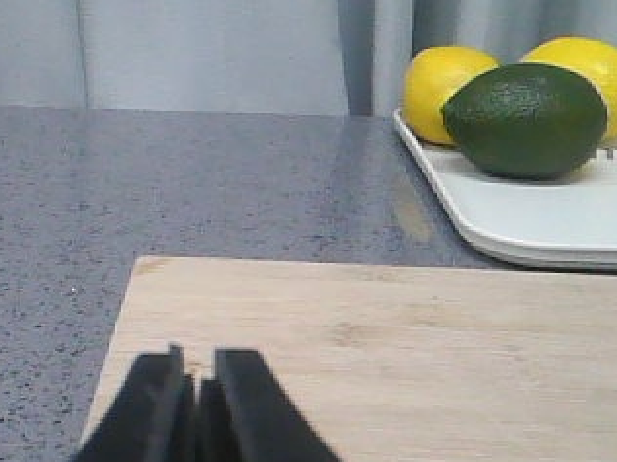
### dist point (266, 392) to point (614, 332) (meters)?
Around 0.269 meters.

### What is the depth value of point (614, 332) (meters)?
Around 0.353 meters.

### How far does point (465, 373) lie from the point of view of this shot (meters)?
Around 0.316 meters.

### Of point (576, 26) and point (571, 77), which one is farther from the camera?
Point (576, 26).

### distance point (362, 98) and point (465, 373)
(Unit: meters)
Around 0.424 meters.

